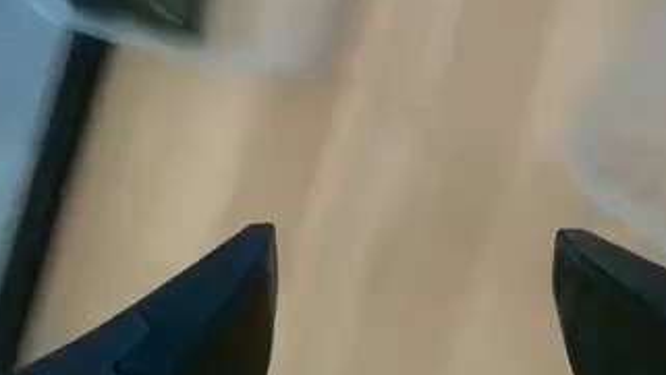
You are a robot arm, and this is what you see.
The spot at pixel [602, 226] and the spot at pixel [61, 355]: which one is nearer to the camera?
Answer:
The spot at pixel [61, 355]
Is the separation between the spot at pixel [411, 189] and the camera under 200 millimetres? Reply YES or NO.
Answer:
NO
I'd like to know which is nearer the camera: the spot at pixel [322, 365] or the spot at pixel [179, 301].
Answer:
The spot at pixel [179, 301]
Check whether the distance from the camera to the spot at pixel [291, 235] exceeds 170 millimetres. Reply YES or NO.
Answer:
YES
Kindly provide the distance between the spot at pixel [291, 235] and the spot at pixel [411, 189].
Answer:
70 millimetres
